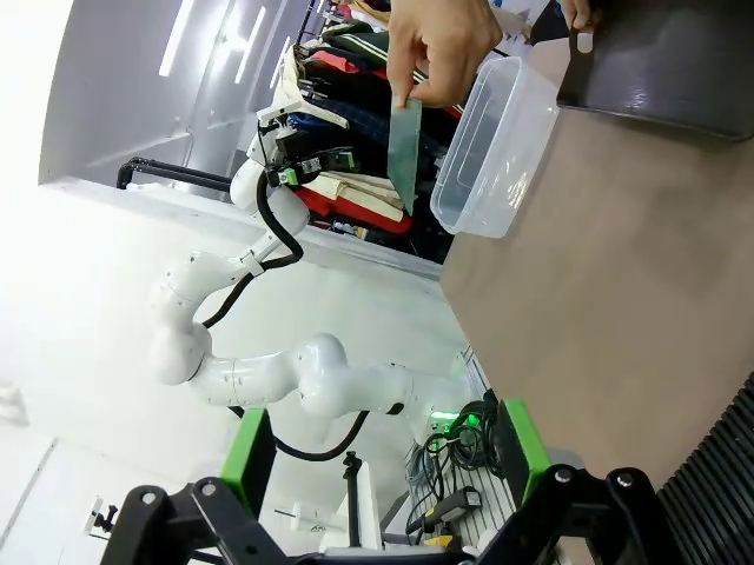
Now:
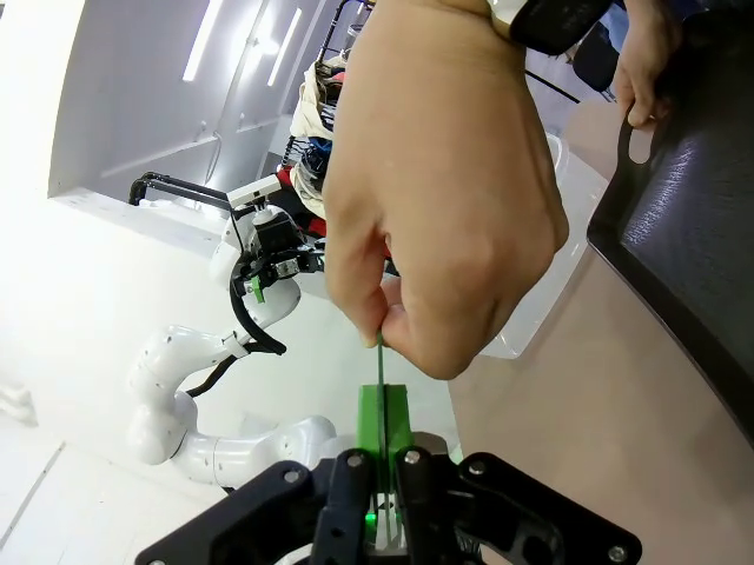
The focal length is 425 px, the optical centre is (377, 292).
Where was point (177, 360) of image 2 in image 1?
[199, 278]
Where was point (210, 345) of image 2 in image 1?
[229, 263]
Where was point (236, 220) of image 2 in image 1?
[262, 136]
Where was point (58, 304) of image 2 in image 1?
[48, 291]
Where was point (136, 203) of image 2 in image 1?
[123, 187]
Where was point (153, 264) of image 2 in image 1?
[145, 241]
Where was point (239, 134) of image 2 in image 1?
[210, 131]
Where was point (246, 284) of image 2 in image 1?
[280, 174]
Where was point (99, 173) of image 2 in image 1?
[85, 164]
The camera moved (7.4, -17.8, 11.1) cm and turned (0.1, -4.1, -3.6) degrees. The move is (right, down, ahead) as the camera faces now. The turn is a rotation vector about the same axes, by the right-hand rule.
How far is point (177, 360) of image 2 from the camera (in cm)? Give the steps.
Same point in image 1: (199, 278)
Lens distortion: too large to triangulate
Depth by eye ≈ 74.3 cm
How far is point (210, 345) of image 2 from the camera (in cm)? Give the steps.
Same point in image 1: (229, 263)
Lens distortion: too large to triangulate
Depth by eye ≈ 76.5 cm
